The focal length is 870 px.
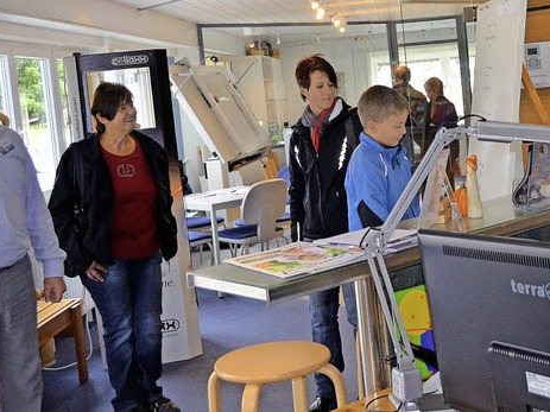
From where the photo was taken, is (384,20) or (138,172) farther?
(384,20)

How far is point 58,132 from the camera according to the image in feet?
23.3

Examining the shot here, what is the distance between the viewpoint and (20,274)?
3.04 meters

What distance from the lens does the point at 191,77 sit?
5.97 metres

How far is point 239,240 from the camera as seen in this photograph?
6487 millimetres

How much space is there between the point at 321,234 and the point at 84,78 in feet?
6.04

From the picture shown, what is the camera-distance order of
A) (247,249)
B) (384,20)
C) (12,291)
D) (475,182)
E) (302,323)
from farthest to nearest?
(384,20) → (247,249) → (302,323) → (12,291) → (475,182)

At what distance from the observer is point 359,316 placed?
2.11 meters

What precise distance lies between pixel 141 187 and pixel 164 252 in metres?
0.32

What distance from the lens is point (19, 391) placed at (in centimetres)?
309

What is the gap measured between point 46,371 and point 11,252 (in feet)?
6.96

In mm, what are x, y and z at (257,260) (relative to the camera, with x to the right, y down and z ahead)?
(-43, 132, 2107)

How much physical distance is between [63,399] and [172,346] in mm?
726

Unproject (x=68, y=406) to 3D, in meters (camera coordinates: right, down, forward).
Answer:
(-1.01, 0.98, 4.27)

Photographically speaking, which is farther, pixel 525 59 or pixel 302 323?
pixel 302 323

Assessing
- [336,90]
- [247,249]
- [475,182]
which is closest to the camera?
[475,182]

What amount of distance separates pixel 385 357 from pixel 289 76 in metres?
11.3

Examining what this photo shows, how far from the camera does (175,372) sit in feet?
15.5

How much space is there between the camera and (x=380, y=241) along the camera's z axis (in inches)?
67.8

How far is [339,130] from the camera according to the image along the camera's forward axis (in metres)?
3.43

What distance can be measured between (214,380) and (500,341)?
147cm

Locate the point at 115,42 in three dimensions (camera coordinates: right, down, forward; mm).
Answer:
(-1554, -1601, 8532)

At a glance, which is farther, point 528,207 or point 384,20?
point 384,20
